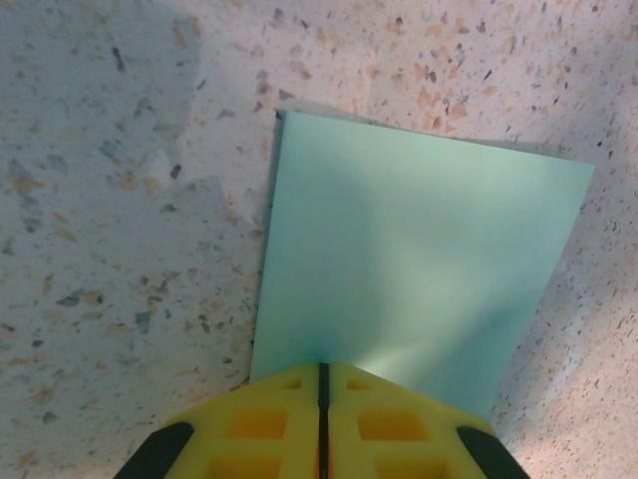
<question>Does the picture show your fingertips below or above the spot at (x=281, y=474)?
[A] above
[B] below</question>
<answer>[A]</answer>
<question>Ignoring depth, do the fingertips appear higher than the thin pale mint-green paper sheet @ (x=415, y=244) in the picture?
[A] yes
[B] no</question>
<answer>[B]</answer>
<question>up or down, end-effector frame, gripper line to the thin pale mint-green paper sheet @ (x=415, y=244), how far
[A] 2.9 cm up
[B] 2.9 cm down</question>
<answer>[A]</answer>
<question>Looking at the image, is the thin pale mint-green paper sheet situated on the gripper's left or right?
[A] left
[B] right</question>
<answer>[B]</answer>
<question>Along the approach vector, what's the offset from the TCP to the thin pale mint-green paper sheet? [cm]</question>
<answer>1.6 cm.</answer>
